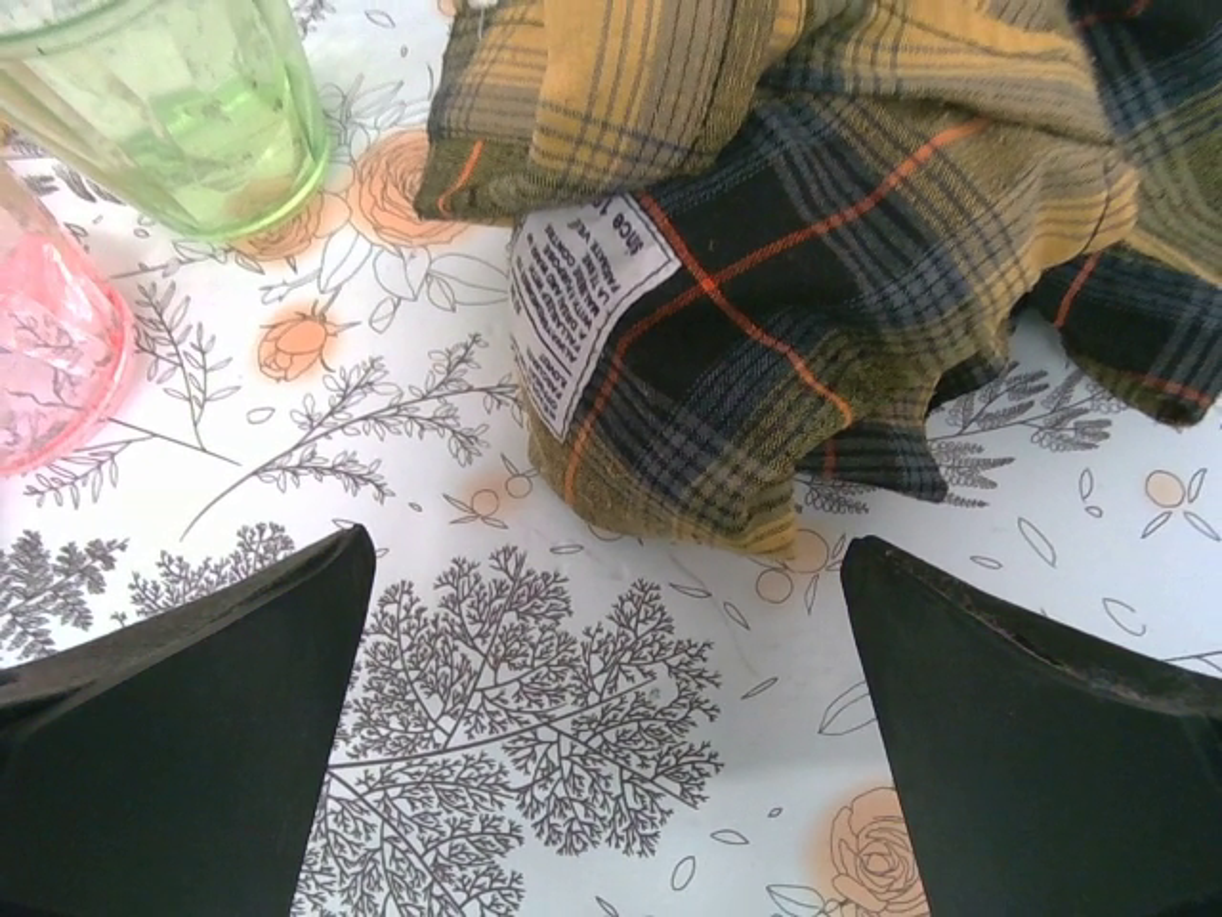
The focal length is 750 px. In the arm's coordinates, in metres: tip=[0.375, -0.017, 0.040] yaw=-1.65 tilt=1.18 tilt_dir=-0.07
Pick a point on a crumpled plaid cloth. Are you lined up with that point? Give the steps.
Crumpled plaid cloth: at (841, 249)
Spot straight below the gripper: (612, 575)
Error right in the image ≈ 0.042 m
Error up in the image ≈ 0.045 m
Image right, in the arm's axes = (cos(yaw), sin(yaw)) = (cos(-1.65), sin(-1.65)) = (-0.079, -0.997)
Image up, in the arm's axes = (-sin(yaw), cos(yaw)) = (0.997, -0.079)
Move = error right × image right + error up × image up = 0.042 × (-0.079, -0.997) + 0.045 × (0.997, -0.079) = (0.042, -0.045) m
New position = tip + move = (0.375, -0.017) + (0.042, -0.045) = (0.417, -0.062) m
Distance to move = √(0.042² + (-0.045)²) = 0.062 m
Lined up (within 0.02 m)? 0.062 ≥ 0.02, so no
